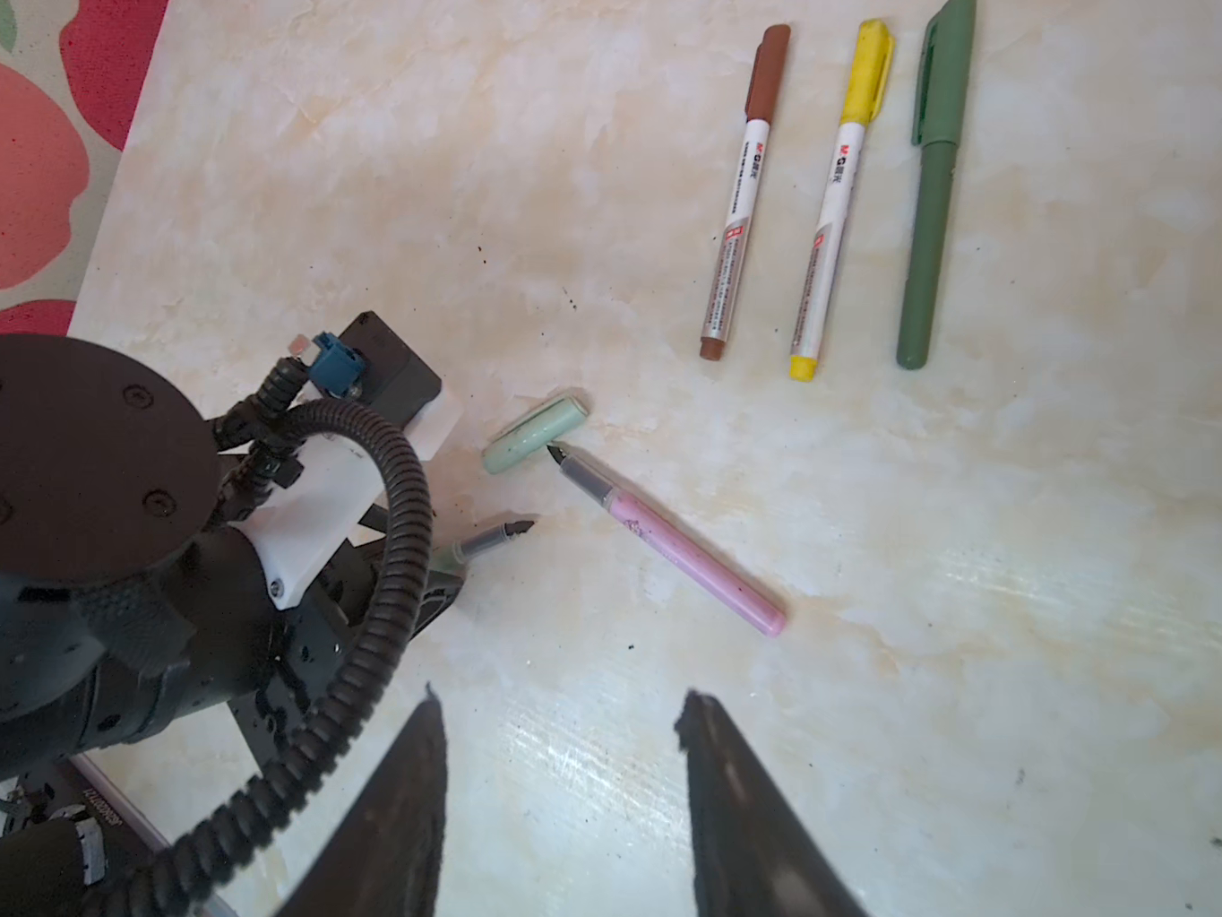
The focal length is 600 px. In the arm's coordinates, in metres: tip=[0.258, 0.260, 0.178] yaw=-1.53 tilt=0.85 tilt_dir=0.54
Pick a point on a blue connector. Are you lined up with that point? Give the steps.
Blue connector: at (336, 359)
Spot straight below the gripper: (754, 623)
Error right in the picture ≈ -0.113 m
Error up in the picture ≈ 0.087 m
Picture right, in the arm's axes = (cos(yaw), sin(yaw)) = (cos(-1.53), sin(-1.53)) = (0.041, -0.999)
Picture up, in the arm's axes = (-sin(yaw), cos(yaw)) = (0.999, 0.041)
Move = error right · picture right + error up · picture up = -0.113 · (0.041, -0.999) + 0.087 · (0.999, 0.041) = (0.082, 0.116) m
Target = tip + move = (0.258, 0.260) + (0.082, 0.116) = (0.340, 0.376) m
Distance to move = √(0.082² + 0.116²) = 0.142 m
Lined up (within 0.02 m)? 0.142 ≥ 0.02, so no
